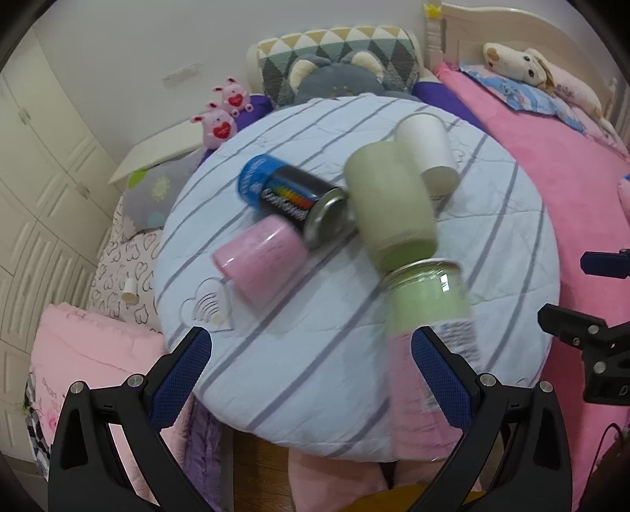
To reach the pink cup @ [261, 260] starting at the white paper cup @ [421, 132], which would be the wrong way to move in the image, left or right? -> right
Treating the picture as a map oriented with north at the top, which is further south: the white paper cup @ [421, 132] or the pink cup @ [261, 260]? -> the pink cup
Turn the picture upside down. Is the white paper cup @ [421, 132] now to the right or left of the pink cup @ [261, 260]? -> left
